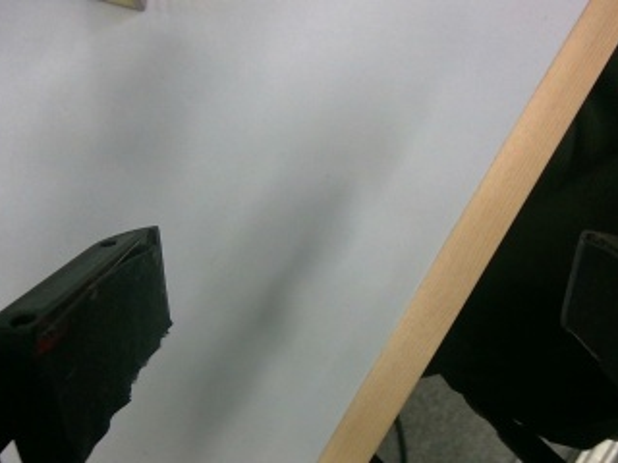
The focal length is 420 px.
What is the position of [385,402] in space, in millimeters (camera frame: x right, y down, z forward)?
(39, 87, 212)

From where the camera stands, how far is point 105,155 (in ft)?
0.565

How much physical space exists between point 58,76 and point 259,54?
0.079 m

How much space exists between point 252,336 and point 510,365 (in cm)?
17.3

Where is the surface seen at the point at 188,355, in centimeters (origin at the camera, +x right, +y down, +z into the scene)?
(-5.2, 5.4, 18.2)

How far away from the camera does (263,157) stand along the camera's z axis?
18.1cm

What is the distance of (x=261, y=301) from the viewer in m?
0.185

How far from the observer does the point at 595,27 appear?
21.4 cm

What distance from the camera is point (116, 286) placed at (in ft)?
0.250

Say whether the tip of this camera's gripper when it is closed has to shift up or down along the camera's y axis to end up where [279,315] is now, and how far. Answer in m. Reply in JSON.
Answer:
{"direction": "down", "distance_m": 0.030}

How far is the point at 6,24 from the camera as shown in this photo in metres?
0.165

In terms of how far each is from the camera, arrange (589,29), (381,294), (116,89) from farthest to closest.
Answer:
(589,29)
(381,294)
(116,89)

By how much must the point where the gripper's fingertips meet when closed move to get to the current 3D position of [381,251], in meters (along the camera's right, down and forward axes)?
(0.019, 0.002, 0.077)

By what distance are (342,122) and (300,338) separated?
98mm

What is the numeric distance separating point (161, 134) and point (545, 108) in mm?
191

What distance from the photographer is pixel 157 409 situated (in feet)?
0.597

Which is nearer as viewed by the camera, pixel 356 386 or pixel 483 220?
pixel 356 386

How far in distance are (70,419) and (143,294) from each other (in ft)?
0.086

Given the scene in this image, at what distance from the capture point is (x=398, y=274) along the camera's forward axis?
7.55 inches

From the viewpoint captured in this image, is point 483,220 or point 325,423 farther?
point 483,220

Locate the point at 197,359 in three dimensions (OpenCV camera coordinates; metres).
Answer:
(-0.048, 0.056, 0.183)

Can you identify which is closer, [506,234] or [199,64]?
[199,64]

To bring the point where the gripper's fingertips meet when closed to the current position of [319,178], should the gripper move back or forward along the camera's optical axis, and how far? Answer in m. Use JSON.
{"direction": "forward", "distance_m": 0.071}

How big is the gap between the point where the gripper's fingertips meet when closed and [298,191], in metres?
0.077

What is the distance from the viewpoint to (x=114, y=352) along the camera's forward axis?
0.076 m

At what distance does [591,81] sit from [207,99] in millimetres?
202

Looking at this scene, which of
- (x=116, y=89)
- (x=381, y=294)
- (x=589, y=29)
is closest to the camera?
(x=116, y=89)
